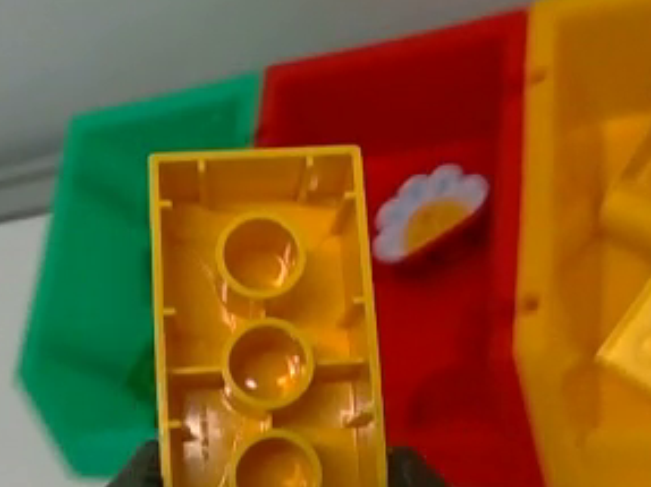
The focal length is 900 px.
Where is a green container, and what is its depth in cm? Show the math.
Location: (87, 359)
Edge pixels: (58, 445), (173, 94)
Size in the image = √((173 - 58)² + (445 - 94)²) = 369 px
Real size ≈ 17.9 cm
Distance from the camera = focal length · real size / size in the image = 900 · 17.9 / 369 = 43.7 cm
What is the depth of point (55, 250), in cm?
43.9
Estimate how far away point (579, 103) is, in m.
0.360
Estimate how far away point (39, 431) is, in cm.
51.8
